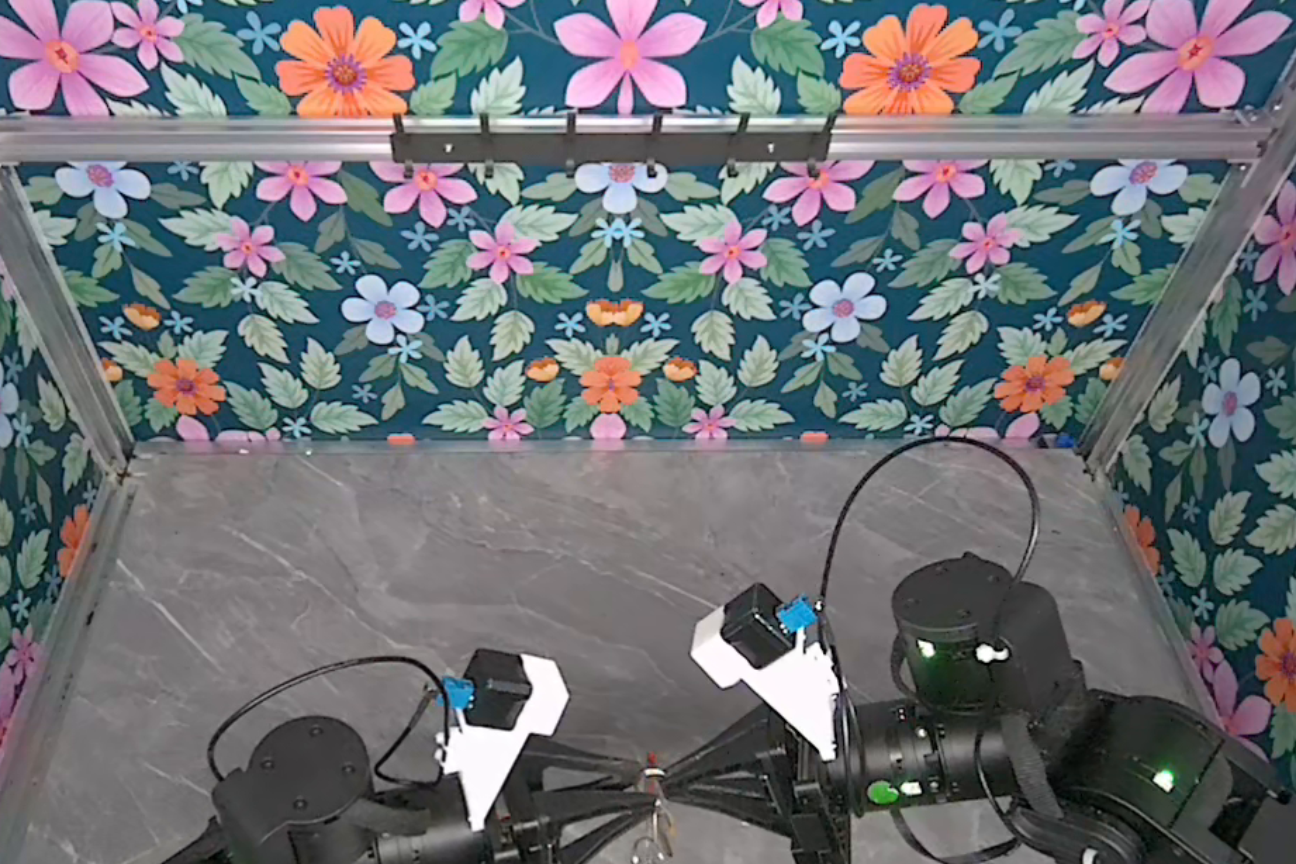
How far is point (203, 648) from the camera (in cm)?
105.5
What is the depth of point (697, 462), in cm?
122.2
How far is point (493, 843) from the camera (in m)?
0.52
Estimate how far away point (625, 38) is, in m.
0.89
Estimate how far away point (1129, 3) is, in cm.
87.6
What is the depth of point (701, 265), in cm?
108.0
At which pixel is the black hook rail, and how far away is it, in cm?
(487, 151), 93.5 cm
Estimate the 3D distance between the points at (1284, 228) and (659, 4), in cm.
62.6
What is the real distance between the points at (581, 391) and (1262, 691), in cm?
76.0
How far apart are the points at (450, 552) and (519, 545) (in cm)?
7.6
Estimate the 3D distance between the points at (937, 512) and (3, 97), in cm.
103.5
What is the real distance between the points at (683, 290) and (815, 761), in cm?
69.9
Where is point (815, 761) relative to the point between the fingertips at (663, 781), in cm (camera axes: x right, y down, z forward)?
6.9, -2.8, -7.8
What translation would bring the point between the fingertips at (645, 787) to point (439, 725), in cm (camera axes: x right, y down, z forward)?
-11.0, -4.9, -7.3
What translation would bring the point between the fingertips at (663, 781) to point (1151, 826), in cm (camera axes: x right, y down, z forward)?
19.5, -1.7, -15.8
